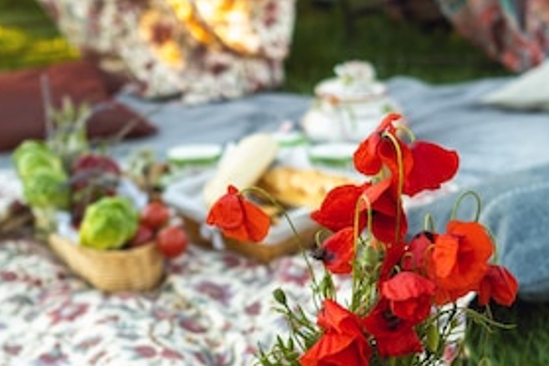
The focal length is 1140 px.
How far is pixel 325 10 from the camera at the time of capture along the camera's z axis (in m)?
6.27

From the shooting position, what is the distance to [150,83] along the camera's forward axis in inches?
184

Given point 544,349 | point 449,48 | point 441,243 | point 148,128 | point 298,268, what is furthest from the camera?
point 449,48

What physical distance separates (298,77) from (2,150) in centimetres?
154

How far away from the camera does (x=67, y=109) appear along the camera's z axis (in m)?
2.95

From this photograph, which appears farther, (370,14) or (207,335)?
(370,14)

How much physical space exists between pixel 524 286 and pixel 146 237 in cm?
90

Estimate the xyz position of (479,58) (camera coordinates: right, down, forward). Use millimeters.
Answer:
(939, -571, 5240)

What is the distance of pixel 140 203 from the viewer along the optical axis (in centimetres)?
282

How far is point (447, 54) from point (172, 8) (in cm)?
138

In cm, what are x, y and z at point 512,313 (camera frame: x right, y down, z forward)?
(52, 28, 245)

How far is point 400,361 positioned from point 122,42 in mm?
3488

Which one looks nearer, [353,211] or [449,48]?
[353,211]

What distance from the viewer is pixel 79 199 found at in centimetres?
279

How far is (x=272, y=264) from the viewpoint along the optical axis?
2.74 m

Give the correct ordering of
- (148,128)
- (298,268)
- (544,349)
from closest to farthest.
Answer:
(544,349) < (298,268) < (148,128)

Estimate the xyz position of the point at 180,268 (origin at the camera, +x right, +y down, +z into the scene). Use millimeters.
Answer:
(-231, 210, 2776)

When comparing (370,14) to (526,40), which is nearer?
(526,40)

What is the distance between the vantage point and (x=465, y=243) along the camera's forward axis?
1.30 meters

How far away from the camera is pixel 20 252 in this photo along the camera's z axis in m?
2.89

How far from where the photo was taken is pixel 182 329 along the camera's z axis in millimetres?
2453

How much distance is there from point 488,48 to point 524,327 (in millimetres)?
2672

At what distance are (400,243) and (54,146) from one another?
1.72 metres
